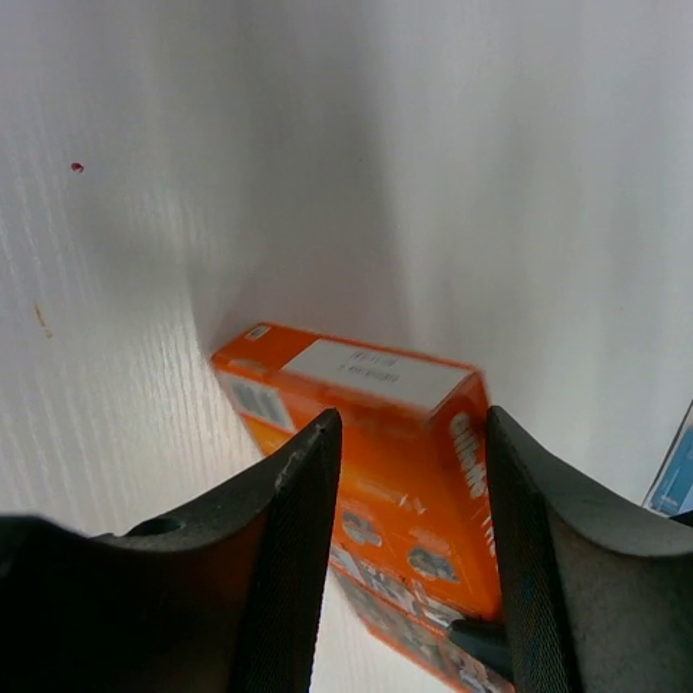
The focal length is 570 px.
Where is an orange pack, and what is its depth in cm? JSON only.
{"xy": [413, 523], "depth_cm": 16.7}
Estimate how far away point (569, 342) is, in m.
0.323
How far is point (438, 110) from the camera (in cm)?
22.7
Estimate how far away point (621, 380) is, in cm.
36.8
